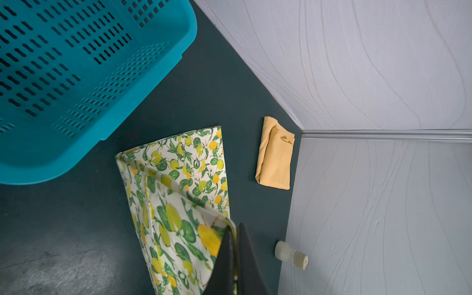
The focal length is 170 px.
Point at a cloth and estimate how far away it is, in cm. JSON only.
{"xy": [277, 139], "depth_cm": 54.9}
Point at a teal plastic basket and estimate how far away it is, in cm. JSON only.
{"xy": [87, 55], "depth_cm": 22.8}
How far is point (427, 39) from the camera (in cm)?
31.7
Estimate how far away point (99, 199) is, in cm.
24.5
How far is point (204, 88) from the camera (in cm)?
37.6
